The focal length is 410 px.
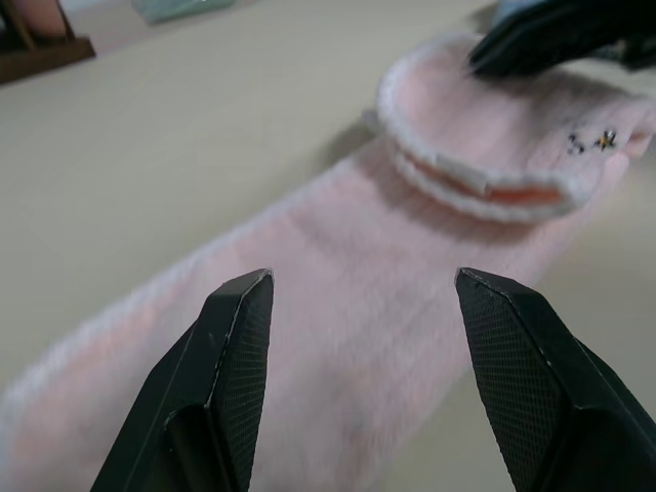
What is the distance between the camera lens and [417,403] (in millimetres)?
137

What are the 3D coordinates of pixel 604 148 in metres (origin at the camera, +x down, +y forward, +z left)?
(-0.047, 0.186, -0.129)

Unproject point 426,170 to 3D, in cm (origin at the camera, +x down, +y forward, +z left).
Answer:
(-3.7, 19.2, -4.7)

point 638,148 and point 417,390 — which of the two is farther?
point 638,148

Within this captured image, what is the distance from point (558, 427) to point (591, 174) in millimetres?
153

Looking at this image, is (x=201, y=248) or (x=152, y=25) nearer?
(x=201, y=248)

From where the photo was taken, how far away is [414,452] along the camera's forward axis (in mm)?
125

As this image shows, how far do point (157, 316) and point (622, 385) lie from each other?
152mm

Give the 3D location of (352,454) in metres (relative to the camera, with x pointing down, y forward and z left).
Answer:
(0.065, 0.126, -0.008)

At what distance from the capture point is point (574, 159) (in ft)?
0.60

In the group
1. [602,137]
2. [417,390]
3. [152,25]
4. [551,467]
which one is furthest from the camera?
[152,25]

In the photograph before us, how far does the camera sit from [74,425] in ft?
0.44

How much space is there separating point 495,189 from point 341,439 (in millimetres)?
117

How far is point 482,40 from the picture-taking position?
227 mm

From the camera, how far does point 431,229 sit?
0.627ft

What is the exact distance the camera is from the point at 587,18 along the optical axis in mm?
197

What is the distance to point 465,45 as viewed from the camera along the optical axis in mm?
231

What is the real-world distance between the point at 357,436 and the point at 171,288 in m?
0.10

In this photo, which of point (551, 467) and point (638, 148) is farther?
point (638, 148)

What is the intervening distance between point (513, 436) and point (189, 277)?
0.462 feet

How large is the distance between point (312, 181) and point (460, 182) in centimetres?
7.8

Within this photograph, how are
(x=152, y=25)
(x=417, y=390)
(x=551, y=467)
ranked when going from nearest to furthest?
1. (x=551, y=467)
2. (x=417, y=390)
3. (x=152, y=25)

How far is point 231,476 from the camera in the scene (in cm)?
6.6
